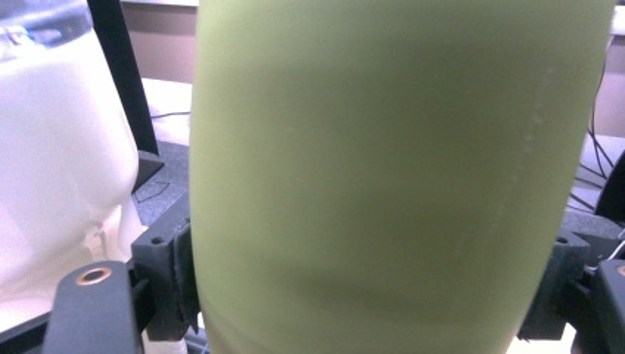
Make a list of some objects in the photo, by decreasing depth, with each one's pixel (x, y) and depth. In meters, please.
black monitor: [610, 204], 1.070 m
white plastic bottle: [68, 161], 0.085 m

